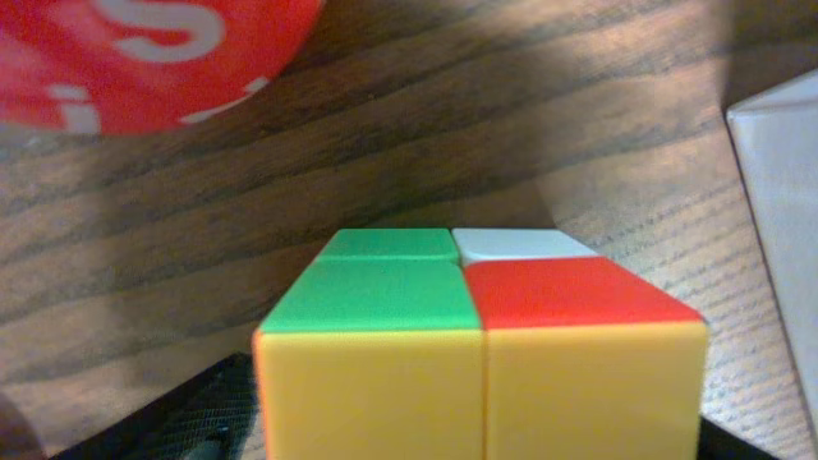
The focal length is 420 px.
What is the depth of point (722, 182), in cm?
9.0
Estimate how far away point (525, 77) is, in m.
0.086
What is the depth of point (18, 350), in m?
0.097
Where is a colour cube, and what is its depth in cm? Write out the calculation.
Position in the image: (469, 344)
Endpoints: (253, 344), (706, 344)
Apparent size = 706 - 253 = 453 px
Real size ≈ 4.8 cm
Depth = focal length * real size / apparent size = 420 * 4.8 / 453 = 4.5 cm
